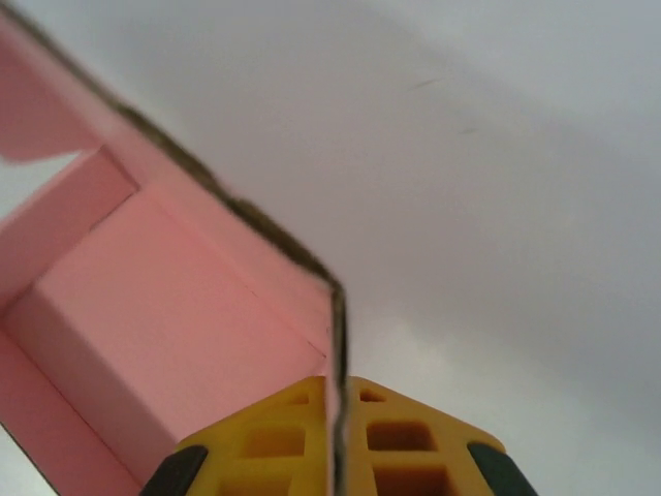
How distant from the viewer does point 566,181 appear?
228mm

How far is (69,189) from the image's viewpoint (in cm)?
19.8

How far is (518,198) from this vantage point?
0.740 ft

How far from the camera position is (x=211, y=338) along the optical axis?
0.205m

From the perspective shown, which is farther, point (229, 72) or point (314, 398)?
point (229, 72)

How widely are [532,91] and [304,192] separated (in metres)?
0.151

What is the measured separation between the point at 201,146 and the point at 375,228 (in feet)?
0.364

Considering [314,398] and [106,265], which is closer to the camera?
[314,398]

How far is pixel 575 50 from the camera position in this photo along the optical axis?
0.248 m

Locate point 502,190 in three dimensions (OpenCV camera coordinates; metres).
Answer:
(0.096, -0.032, 0.227)

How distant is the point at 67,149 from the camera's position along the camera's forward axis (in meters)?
0.231

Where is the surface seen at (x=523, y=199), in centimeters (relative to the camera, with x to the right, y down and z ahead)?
(10.7, -2.7, 22.5)

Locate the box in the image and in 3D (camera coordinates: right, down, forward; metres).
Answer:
(155, 310), at (-0.092, 0.033, 0.208)

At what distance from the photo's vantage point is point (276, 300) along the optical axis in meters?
0.211

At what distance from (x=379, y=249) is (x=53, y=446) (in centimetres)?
17.7

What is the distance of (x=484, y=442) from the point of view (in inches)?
2.52

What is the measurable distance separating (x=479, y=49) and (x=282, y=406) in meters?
0.251

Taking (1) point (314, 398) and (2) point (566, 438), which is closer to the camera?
(1) point (314, 398)
